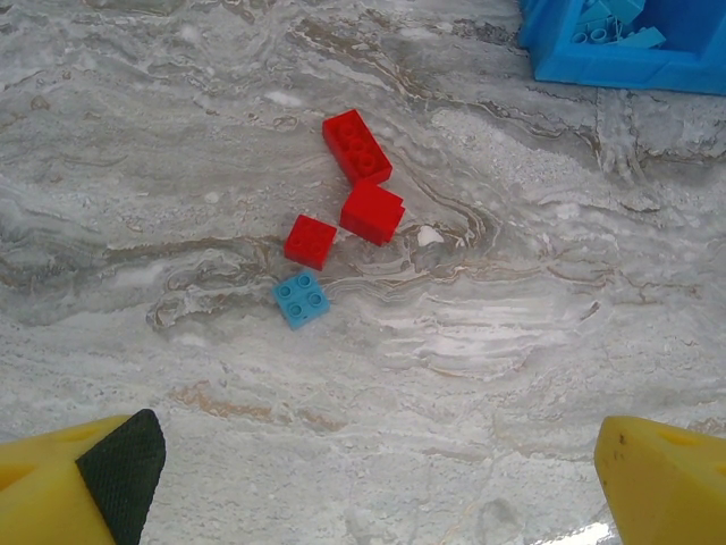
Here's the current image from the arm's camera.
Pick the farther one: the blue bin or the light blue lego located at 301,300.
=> the blue bin
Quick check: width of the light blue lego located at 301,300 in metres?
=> 0.031 m
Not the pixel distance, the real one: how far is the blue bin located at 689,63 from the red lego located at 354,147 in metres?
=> 0.317 m
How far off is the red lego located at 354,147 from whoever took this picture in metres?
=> 0.367 m
